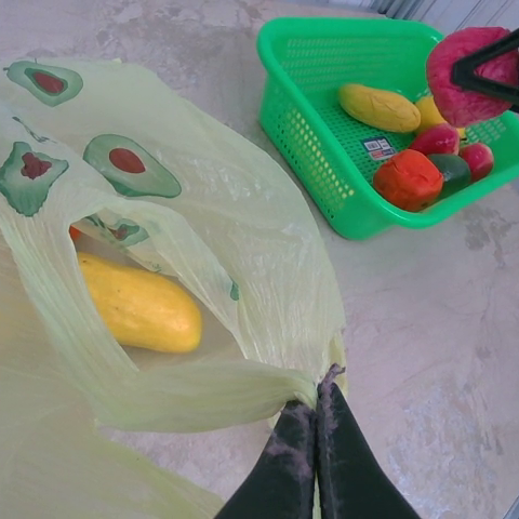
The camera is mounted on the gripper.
The breadth of the yellow fruit @ <385, 110> is about 0.048 m.
